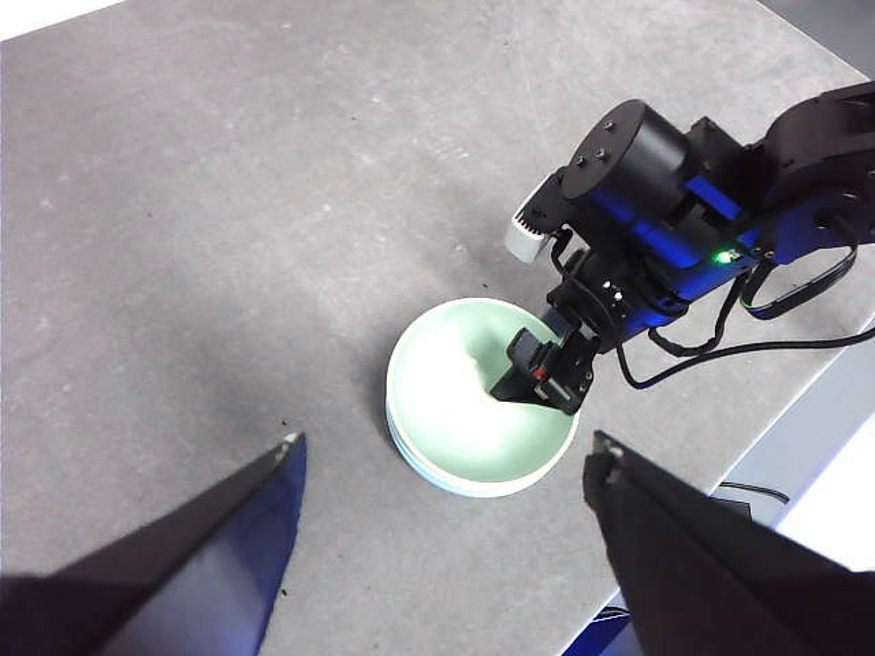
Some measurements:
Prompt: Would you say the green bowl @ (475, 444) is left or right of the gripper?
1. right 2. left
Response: 1.

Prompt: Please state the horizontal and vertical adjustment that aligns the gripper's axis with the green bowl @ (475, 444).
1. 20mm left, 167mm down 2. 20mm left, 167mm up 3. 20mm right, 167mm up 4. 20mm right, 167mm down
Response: 4.

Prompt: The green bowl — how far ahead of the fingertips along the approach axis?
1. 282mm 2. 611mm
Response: 1.

